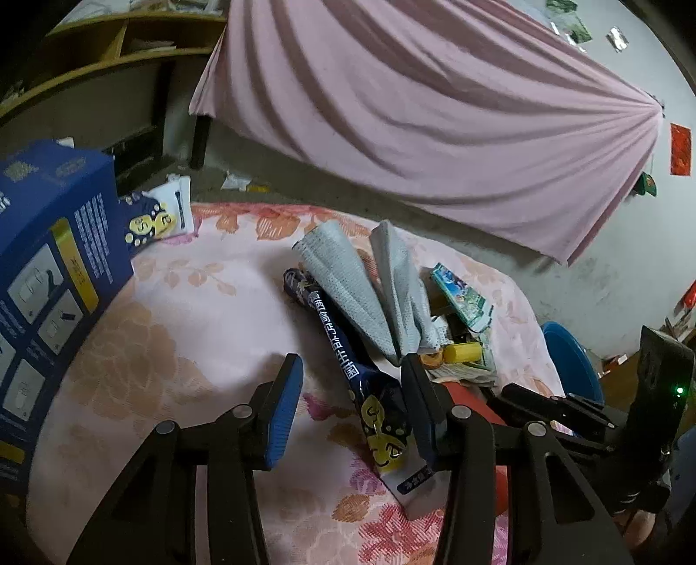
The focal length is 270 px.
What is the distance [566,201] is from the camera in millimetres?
802

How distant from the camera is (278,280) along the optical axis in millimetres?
170

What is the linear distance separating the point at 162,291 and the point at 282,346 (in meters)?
0.076

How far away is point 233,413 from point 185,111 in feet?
4.357

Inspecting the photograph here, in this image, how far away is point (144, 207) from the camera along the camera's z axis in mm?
127

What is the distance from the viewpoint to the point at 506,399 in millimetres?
166

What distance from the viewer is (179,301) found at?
0.122 metres

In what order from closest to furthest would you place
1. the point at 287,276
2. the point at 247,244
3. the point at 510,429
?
the point at 510,429, the point at 287,276, the point at 247,244

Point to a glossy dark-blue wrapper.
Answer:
(348, 356)

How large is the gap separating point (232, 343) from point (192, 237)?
0.322 feet

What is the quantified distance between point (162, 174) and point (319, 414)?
1.240 m

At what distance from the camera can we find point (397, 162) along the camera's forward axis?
2.818ft

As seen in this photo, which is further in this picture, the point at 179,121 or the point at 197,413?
the point at 179,121

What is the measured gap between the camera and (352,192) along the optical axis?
1.067 m

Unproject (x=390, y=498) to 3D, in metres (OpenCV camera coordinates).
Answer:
(0.019, 0.096, 0.097)

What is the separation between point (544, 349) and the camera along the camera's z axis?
255 millimetres

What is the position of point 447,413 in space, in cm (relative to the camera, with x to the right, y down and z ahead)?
(3.2, 3.9, 7.5)

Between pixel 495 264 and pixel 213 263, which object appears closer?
pixel 213 263
